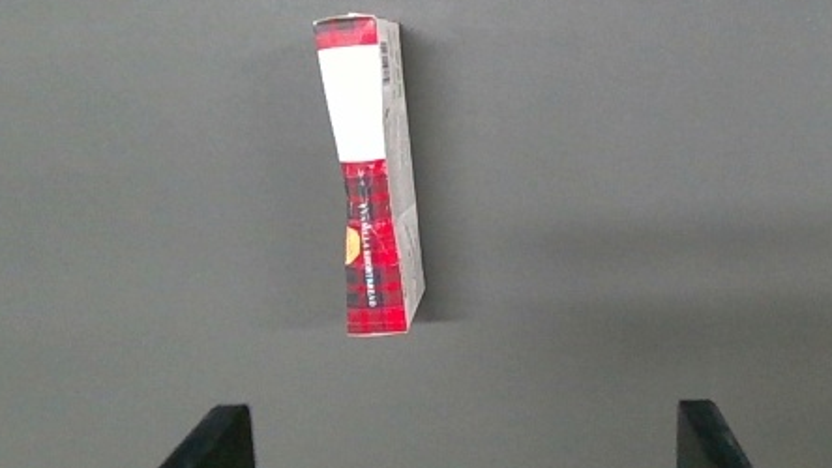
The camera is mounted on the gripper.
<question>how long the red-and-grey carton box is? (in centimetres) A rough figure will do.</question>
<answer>21 cm</answer>
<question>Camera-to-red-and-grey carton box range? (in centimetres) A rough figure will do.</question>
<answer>47 cm</answer>
